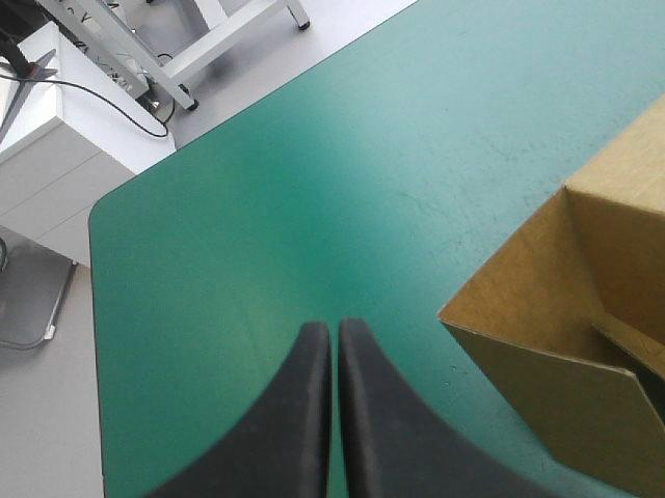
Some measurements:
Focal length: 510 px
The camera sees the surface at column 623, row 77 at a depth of 18.0 inches.
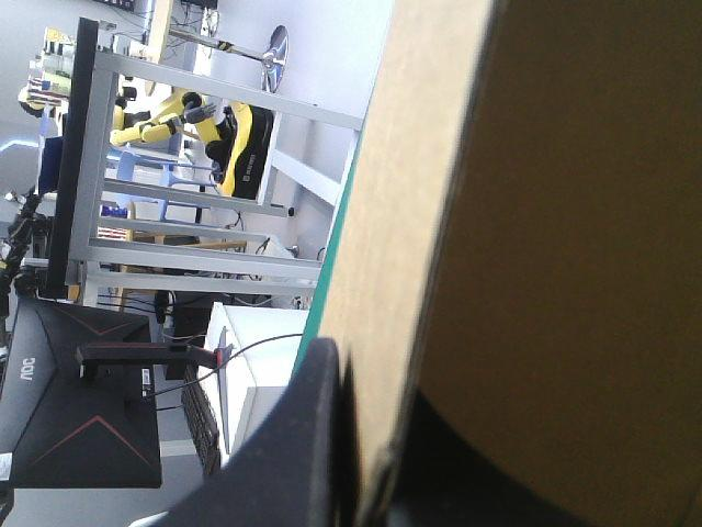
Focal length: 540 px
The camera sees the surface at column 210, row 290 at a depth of 96.7 inches.
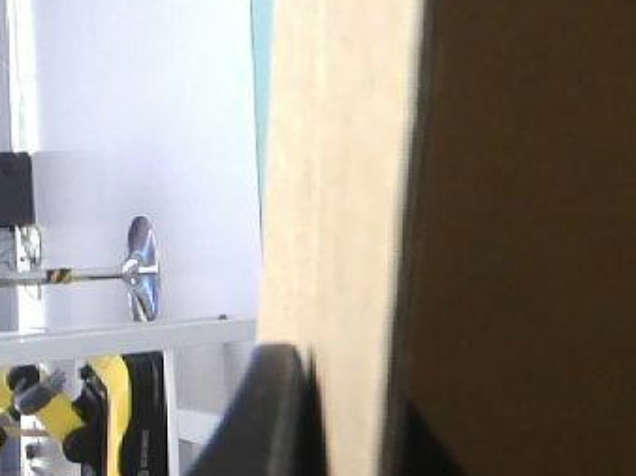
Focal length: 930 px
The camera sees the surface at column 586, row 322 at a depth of 6.9 inches.
